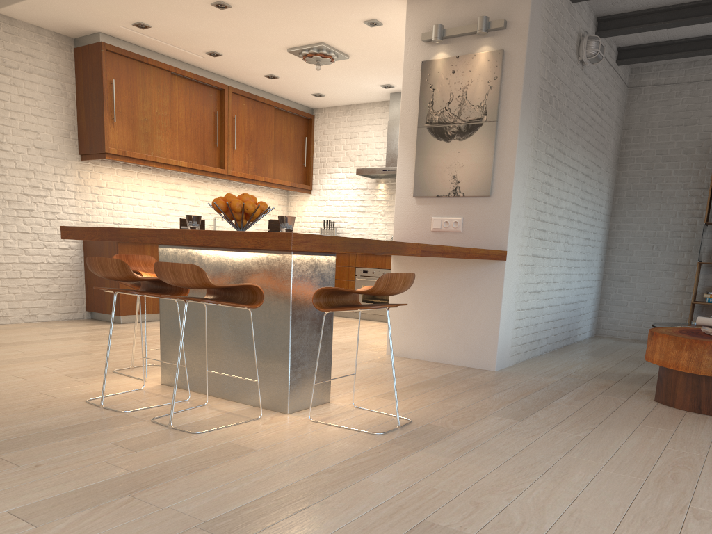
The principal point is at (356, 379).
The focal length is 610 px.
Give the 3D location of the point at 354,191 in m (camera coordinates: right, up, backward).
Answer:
(-0.02, 2.60, -8.38)

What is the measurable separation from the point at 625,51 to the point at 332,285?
4.99 meters

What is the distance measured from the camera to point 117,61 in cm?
603

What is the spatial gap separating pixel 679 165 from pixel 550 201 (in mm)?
2575

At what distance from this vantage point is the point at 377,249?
304 centimetres

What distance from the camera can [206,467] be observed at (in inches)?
93.2

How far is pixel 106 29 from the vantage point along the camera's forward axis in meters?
5.76

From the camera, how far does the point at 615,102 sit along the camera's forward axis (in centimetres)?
648

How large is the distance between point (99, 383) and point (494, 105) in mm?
3340

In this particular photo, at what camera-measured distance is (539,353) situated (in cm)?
560

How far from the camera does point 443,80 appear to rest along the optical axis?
4.59m

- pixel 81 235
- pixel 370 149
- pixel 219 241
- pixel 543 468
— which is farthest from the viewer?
pixel 370 149

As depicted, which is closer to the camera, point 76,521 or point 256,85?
point 76,521

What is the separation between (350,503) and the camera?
6.87 feet

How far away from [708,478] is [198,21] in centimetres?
548

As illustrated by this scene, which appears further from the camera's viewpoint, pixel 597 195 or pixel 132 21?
pixel 597 195

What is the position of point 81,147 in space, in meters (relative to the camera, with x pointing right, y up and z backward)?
(-2.82, 2.40, -6.23)

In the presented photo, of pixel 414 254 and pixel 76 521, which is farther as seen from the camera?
pixel 414 254

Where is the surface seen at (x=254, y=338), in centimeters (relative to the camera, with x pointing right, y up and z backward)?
(-50, 21, -299)

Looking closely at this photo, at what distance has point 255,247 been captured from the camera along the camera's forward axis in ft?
8.57

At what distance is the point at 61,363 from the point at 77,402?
3.77 feet

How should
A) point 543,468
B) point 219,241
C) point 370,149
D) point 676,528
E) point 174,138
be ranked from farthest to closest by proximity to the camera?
point 370,149 → point 174,138 → point 219,241 → point 543,468 → point 676,528

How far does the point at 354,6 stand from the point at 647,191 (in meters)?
3.97
